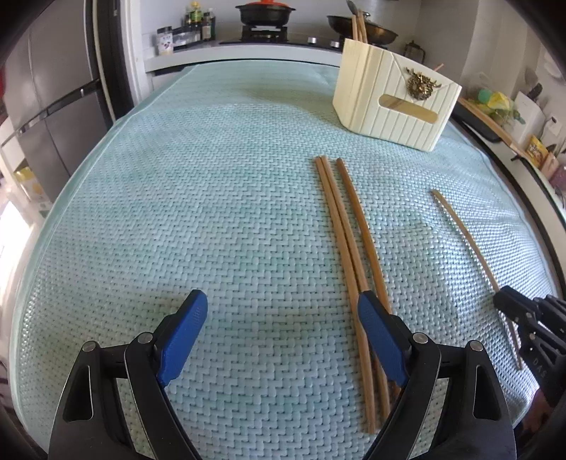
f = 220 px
| camera-to-spot at column 468, row 220 distance | 18.8 centimeters |
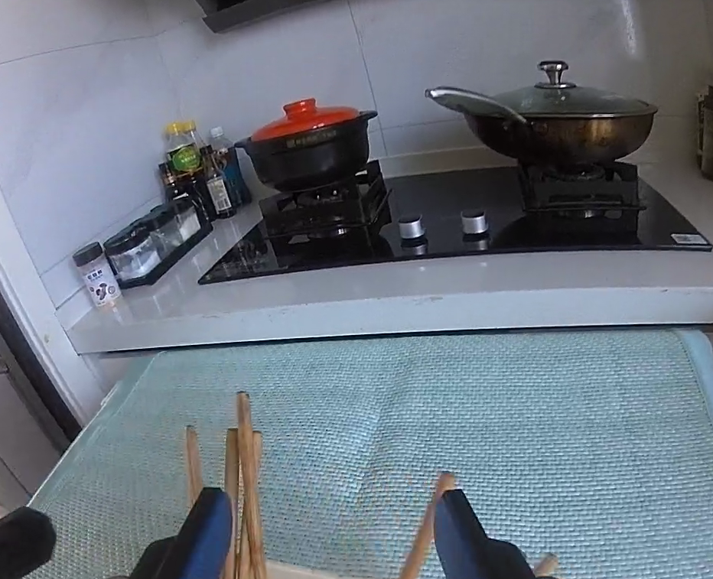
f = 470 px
| camera-to-spot at column 252, row 181 distance | 113.3 centimeters |
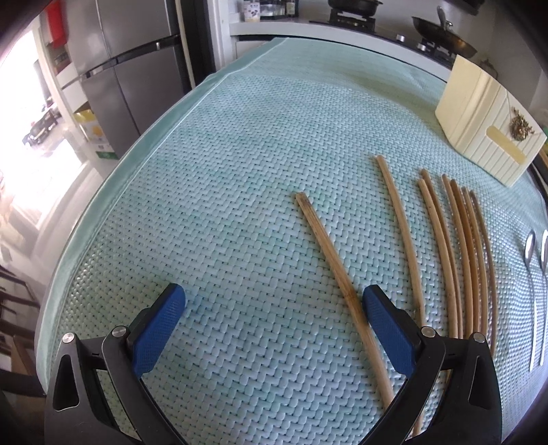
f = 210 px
| camera-to-spot at column 391, row 142 distance | 18.1 centimeters |
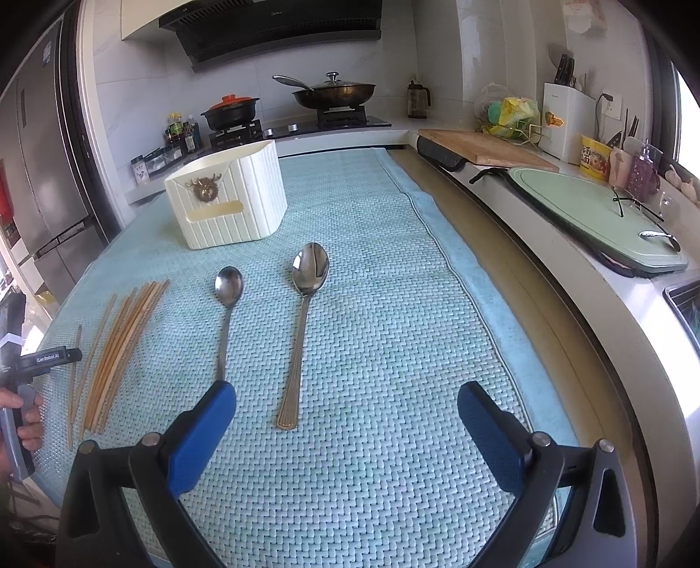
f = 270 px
| camera-to-spot at column 407, row 467 distance | 14.7 centimeters |
